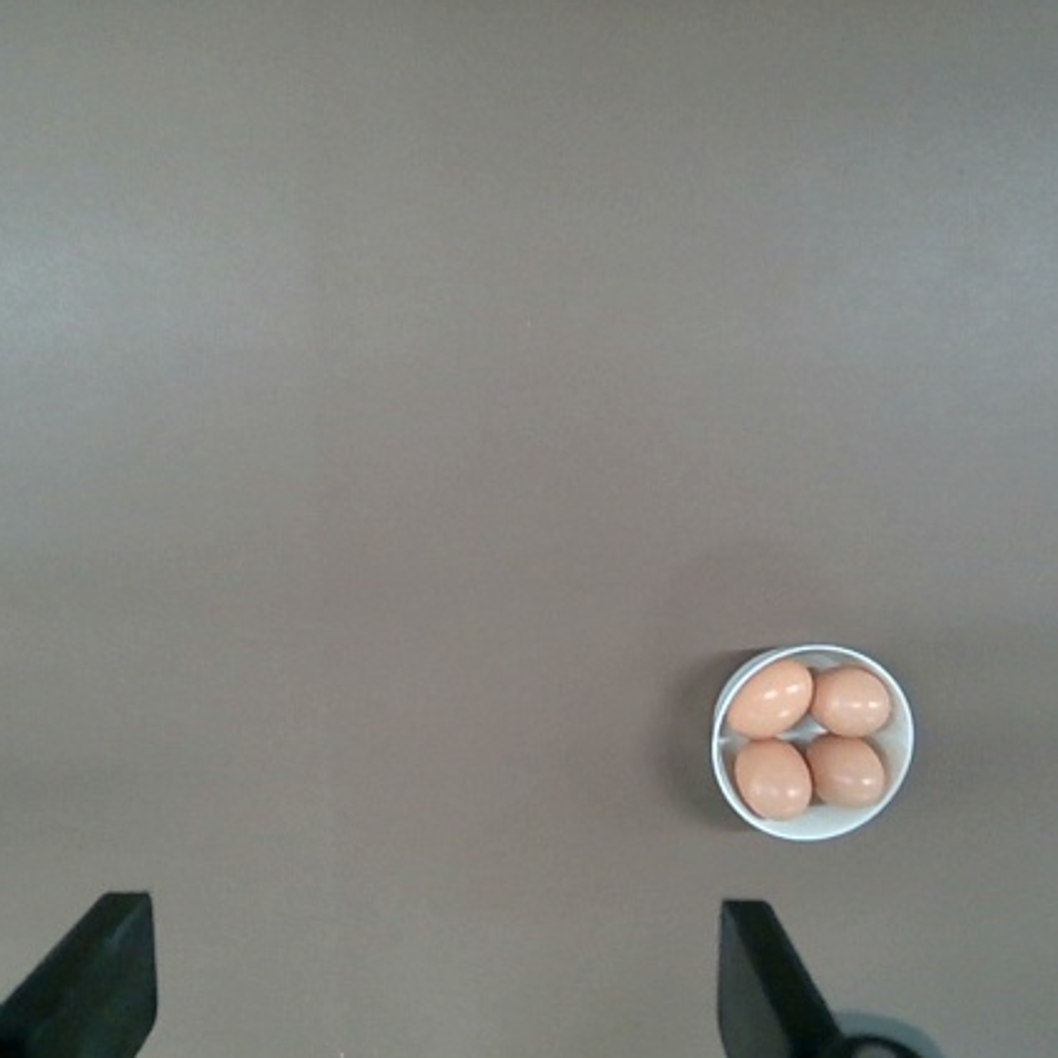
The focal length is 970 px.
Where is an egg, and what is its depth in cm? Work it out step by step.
Location: (770, 770)
Edges: (765, 740), (781, 820)
Size in the image = √((781 − 765)² + (820 − 740)²) = 82 px
Real size ≈ 4.7 cm
Distance = focal length × real size ÷ size in the image = 970 × 4.7 ÷ 82 = 55.6 cm
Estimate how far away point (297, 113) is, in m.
0.540
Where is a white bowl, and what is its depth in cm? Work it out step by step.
Location: (892, 740)
Edges: (713, 743), (912, 743)
Size in the image = 912 − 713 = 199 px
Real size ≈ 11.6 cm
Distance = focal length × real size ÷ size in the image = 970 × 11.6 ÷ 199 = 56.5 cm
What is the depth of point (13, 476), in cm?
56.7
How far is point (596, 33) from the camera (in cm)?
53.8
